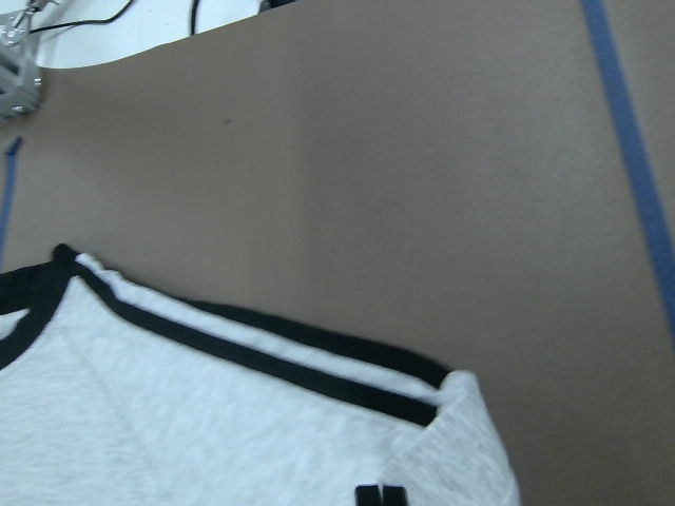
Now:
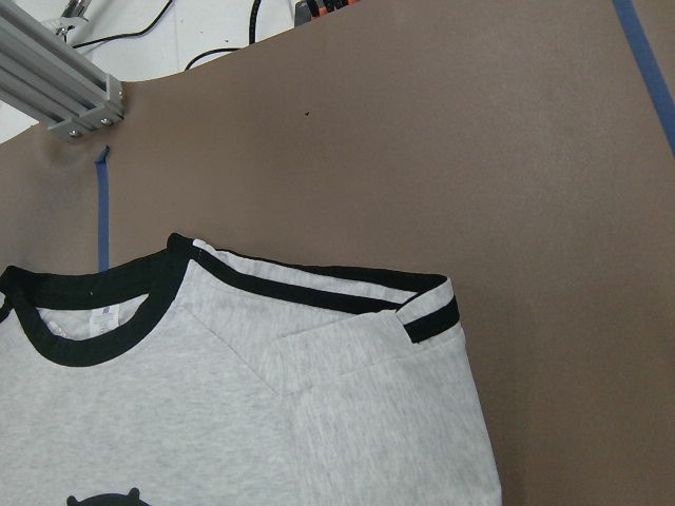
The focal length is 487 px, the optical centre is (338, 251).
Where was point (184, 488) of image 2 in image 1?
out of view
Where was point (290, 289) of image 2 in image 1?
[171, 325]
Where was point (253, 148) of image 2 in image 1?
[165, 154]
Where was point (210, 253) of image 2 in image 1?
[93, 272]
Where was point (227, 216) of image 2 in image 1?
[125, 230]
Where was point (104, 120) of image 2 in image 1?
[19, 108]
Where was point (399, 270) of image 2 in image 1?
[296, 316]
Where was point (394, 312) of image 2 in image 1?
[269, 373]
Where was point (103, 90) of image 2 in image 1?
[15, 75]
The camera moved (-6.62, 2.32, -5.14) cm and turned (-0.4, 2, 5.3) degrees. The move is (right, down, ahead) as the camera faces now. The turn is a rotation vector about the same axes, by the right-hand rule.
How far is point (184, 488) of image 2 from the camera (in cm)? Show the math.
Match in image 1: out of view, so can't triangulate
Depth ~ 31.6 cm
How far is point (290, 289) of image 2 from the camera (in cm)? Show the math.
Match in image 1: (171, 325)
Lens distortion: small
Corrected for the turn = (171, 325) rotated by (0.4, -2, -5.3) degrees = (160, 338)
Disparity in x = 160 - 290 = -130 px
Pixels from centre = 160 - 338 = -178 px
Depth = (focal length * move right - pixels from centre * move ahead) / disparity = (487 * (-6.62) - (-178) * (-5.14)) / (-130) = (-3223.94 - 914.92) / (-130) = -4138.86 / (-130) = 31.8 cm
